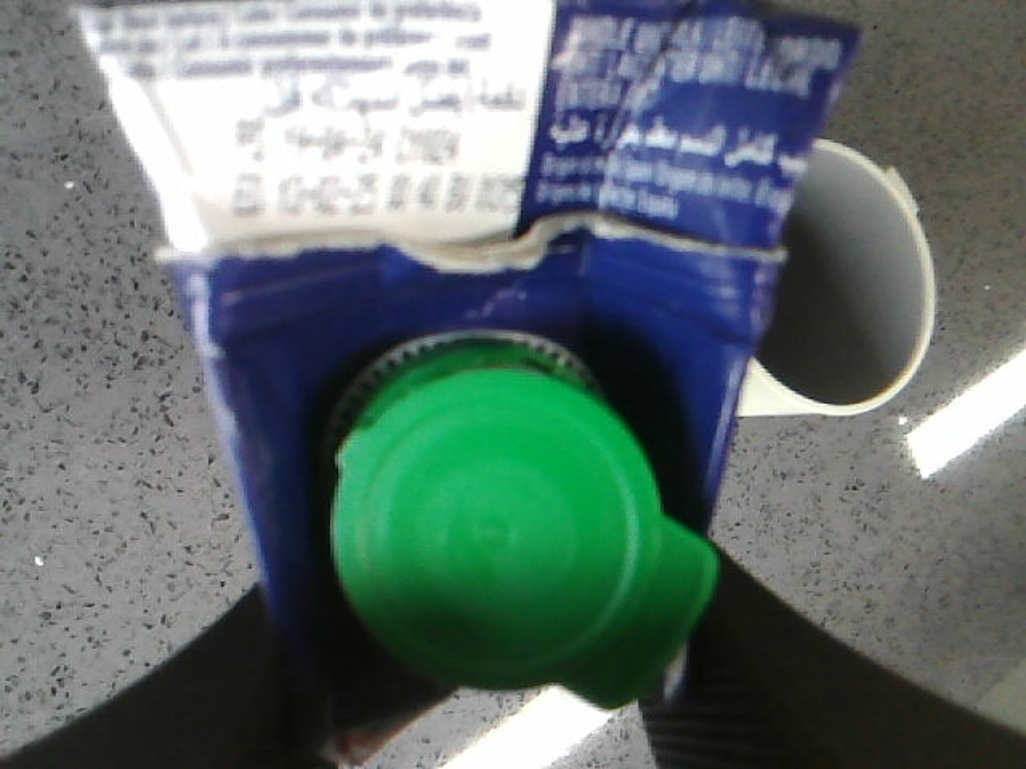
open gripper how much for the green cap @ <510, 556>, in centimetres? 4 cm.
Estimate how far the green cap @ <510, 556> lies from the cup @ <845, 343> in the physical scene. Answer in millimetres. 224 mm.
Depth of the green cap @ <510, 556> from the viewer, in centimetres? 7 cm.
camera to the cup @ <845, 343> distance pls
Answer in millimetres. 264 mm.
